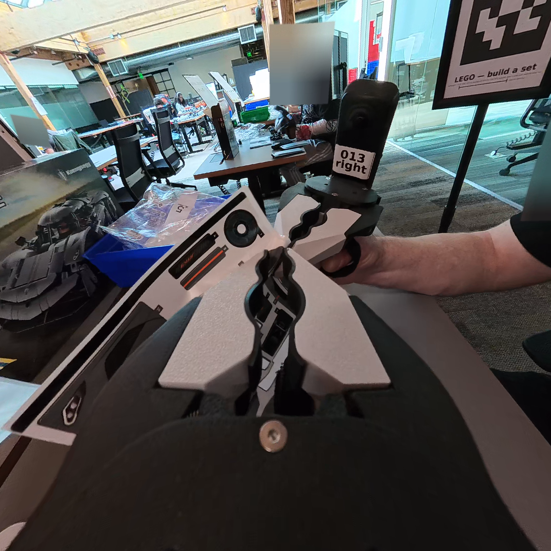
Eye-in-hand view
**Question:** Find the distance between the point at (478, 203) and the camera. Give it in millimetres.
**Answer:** About 1868 millimetres.

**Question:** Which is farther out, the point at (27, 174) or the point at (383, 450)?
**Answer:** The point at (27, 174).

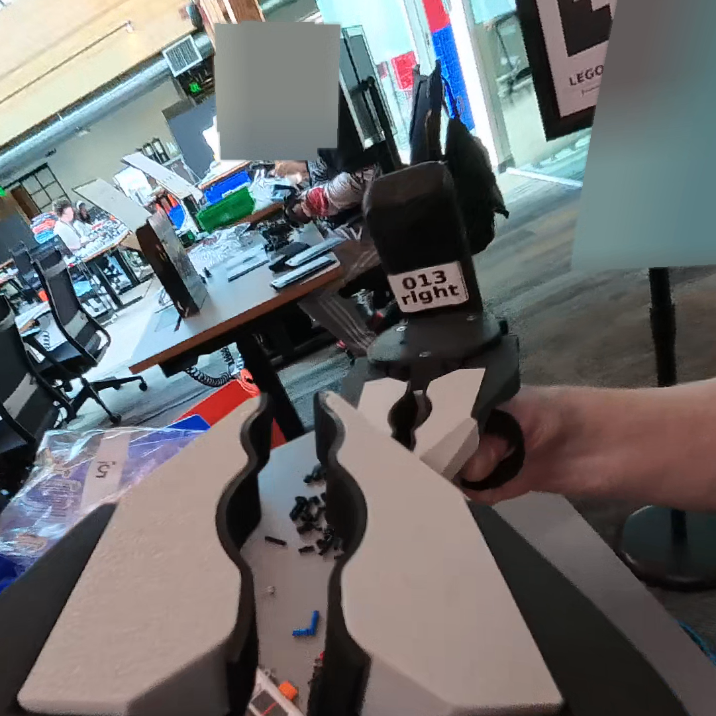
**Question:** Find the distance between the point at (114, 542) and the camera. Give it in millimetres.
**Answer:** About 77 millimetres.

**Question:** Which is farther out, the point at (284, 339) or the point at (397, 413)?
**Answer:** The point at (284, 339).

